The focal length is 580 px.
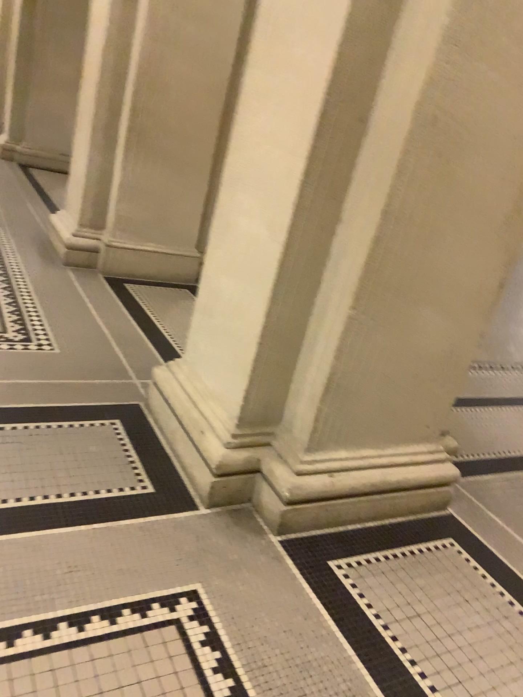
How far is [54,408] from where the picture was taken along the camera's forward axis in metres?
2.32

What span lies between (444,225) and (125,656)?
151 cm

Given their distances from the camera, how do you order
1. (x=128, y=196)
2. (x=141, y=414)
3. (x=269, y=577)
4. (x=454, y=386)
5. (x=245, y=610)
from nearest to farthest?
(x=245, y=610)
(x=269, y=577)
(x=454, y=386)
(x=141, y=414)
(x=128, y=196)

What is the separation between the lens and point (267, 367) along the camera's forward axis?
197cm

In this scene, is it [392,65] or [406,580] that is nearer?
[392,65]

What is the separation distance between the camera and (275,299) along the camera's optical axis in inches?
73.4

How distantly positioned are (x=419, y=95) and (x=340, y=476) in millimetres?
1241

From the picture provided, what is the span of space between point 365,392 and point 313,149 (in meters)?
0.82

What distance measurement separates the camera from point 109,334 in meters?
3.13

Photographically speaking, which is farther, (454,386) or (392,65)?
(454,386)

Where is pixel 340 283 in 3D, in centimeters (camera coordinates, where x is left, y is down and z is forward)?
(-25, -18, 182)

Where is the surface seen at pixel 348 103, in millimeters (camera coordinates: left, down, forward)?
(-258, -695, 1698)

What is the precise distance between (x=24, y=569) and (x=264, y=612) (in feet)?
2.17

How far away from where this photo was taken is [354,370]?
1.92m

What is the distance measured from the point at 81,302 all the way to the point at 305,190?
2.13 meters

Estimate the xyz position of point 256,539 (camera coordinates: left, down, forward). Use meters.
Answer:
(0.01, 0.65, 1.91)

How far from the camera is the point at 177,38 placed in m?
3.71

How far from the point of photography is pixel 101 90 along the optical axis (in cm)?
382

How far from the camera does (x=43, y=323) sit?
10.0 ft

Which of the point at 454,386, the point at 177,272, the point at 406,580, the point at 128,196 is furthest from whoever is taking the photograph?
the point at 177,272

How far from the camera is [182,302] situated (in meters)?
3.95

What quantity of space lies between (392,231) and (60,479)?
1.34m

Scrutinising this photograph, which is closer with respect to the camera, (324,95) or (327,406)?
(324,95)
